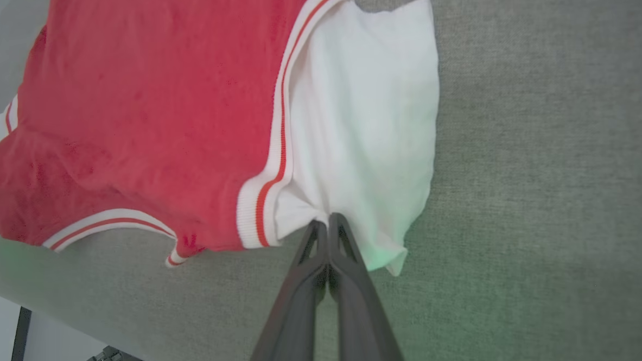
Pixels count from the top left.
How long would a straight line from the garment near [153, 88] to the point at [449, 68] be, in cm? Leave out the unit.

20.9

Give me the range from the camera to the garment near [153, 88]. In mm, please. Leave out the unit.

205

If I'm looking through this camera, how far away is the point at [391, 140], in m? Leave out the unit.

0.114

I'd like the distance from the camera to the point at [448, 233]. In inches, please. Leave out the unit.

4.9

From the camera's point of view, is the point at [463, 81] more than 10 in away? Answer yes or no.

No

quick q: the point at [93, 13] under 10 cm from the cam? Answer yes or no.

No

